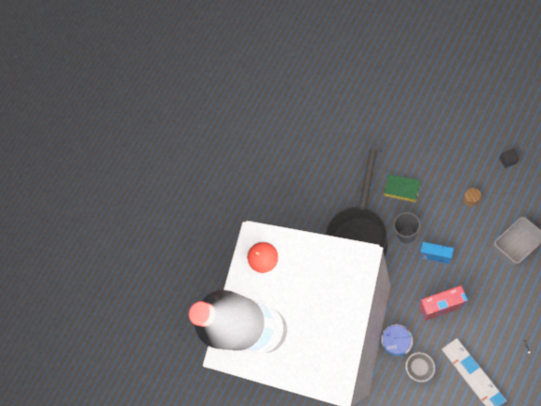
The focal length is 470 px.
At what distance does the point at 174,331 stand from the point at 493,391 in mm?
899

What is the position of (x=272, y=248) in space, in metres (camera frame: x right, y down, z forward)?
(0.004, 0.088, 0.910)

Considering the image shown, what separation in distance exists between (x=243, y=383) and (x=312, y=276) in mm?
573

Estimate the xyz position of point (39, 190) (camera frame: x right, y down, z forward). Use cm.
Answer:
(-83.7, -4.4, 175.1)

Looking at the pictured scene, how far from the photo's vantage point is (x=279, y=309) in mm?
912

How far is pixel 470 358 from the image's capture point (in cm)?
115.0

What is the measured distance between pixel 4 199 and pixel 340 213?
49.83 inches

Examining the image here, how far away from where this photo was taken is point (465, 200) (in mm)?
1301

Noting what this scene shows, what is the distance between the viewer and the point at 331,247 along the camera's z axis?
0.925 m

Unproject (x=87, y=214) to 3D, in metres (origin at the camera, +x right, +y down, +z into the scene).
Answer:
(-0.634, 0.042, 1.659)

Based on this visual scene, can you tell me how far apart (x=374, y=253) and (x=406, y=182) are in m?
0.527

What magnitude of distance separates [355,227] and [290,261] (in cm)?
48.9

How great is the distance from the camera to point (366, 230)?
136.6cm

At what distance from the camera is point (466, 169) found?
1.348 metres

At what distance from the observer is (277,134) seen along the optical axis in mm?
1556

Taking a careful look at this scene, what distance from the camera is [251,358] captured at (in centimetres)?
89.6

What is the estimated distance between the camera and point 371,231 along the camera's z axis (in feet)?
4.466
